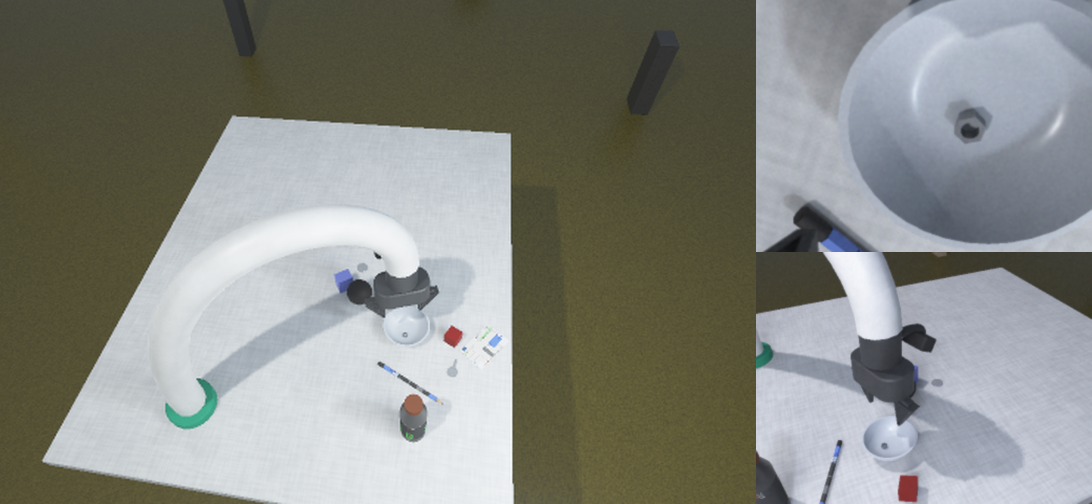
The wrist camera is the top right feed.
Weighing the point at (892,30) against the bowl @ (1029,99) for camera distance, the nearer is the point at (892,30).
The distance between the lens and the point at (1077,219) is 16.4 cm.
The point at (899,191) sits 17.1 cm from the camera.
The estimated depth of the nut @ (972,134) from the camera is 17.4 cm.
